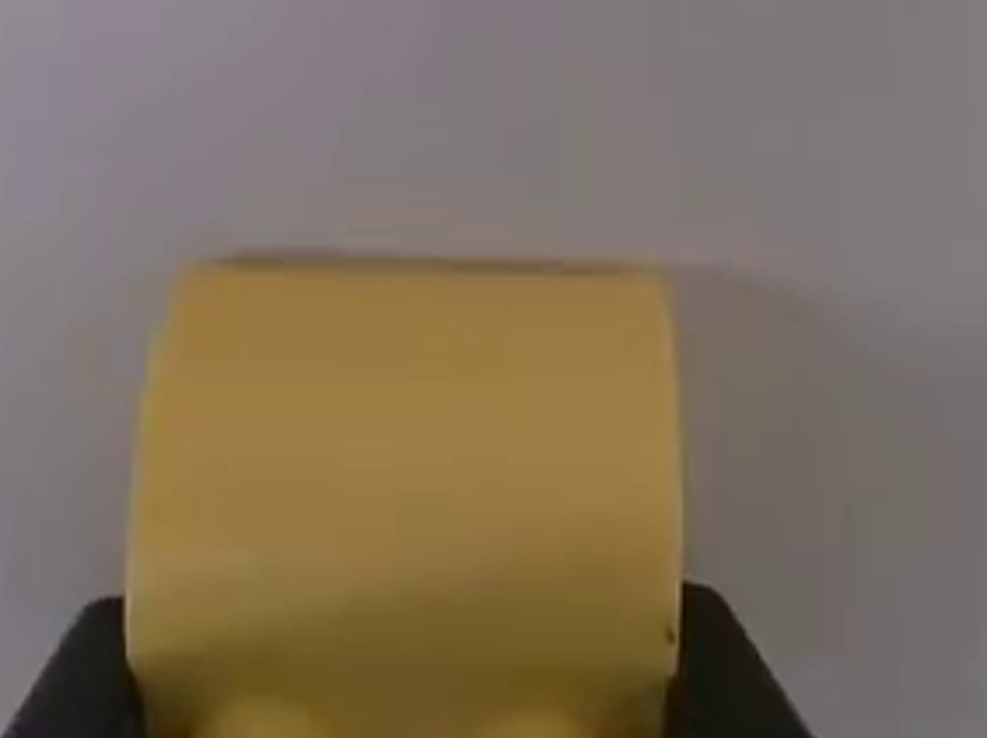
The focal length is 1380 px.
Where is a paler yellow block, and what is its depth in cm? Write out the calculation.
Position in the image: (407, 578)
Endpoints: (131, 631), (673, 631)
Span in pixels = 673 - 131 = 542 px
True span: about 3.0 cm
Depth = focal length * true span / span in pixels = 1380 * 3.0 / 542 = 7.6 cm
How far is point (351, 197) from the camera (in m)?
0.089
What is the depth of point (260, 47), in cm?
8.6
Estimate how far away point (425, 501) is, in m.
0.076
